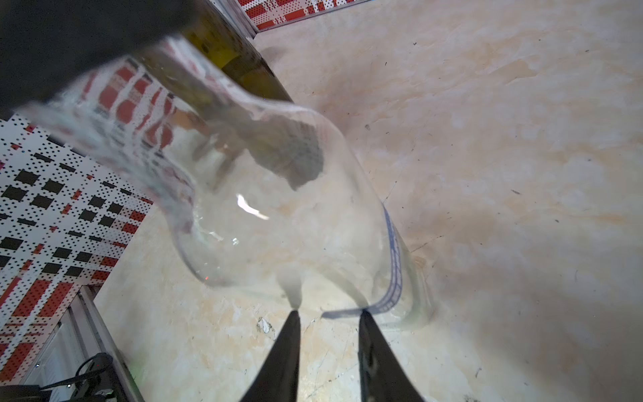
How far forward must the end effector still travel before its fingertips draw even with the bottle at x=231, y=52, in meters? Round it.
The forward distance from the fingertips along the approach axis to the bottle at x=231, y=52 is 0.17 m.

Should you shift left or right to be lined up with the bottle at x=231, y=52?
To center on the bottle at x=231, y=52, the arm must translate left.

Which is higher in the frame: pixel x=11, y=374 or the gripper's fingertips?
In the frame, the gripper's fingertips appear higher than pixel x=11, y=374.

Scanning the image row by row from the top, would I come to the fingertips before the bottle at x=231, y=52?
No.

